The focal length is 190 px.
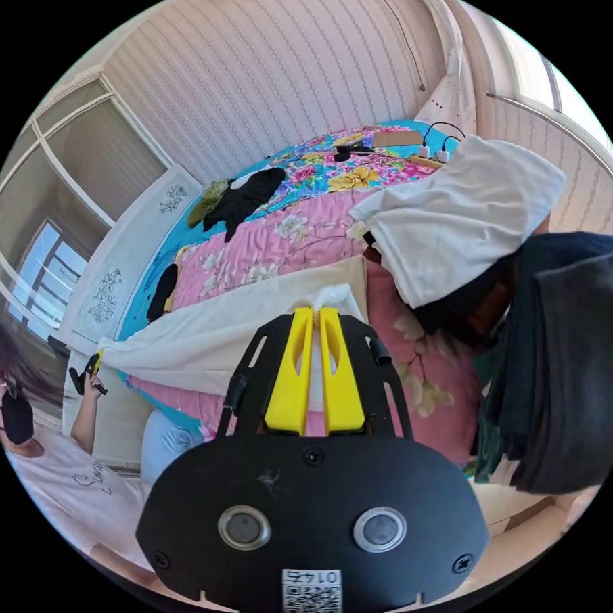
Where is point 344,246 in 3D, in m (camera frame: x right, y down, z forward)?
(0.099, -0.157, 0.477)

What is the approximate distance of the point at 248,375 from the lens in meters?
0.075

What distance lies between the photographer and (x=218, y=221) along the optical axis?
94.1 cm

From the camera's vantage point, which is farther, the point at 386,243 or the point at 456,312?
the point at 386,243

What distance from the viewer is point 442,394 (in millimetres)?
245

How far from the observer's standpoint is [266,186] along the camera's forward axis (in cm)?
86.3

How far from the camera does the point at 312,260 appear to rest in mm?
498

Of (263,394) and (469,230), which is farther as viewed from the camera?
(469,230)

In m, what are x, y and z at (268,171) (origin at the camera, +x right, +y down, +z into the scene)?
(-0.226, -0.769, 0.920)

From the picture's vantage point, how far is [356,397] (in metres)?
0.065

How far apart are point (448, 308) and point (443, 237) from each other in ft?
0.289

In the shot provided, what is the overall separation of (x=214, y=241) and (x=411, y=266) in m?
0.878

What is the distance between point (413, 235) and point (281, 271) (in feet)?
1.250

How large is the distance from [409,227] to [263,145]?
167.9cm

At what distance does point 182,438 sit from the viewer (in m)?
0.497

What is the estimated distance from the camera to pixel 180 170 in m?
1.341

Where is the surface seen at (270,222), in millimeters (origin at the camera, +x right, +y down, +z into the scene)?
(-141, -321, 681)

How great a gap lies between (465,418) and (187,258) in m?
1.203

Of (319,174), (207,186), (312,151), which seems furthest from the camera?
(207,186)

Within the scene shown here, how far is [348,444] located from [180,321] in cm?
74.0

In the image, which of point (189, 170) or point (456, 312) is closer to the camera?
point (456, 312)

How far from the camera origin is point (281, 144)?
123.2cm

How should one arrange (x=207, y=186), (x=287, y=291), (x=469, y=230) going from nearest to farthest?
1. (x=469, y=230)
2. (x=287, y=291)
3. (x=207, y=186)
